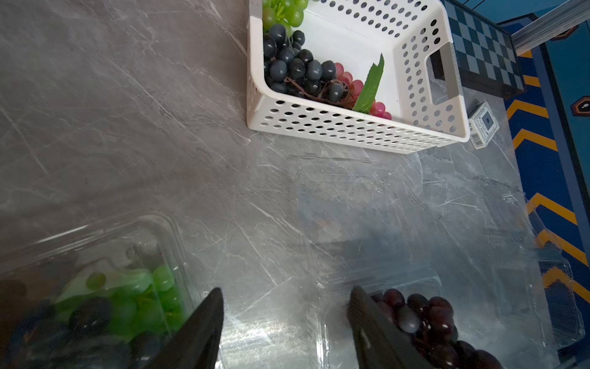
Of the container at pixel column 117, row 259 and the white basket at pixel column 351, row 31, which is nearer to your fingertips? the container
State the up/down offset of the green leaf from the gripper's pointing line in the gripper's own frame. 0.060 m up
Given the gripper's current pointing direction, how far ahead of the fingertips is the green leaf? 0.174 m
Tell me whether the green leaf is left or right of the end effector. right
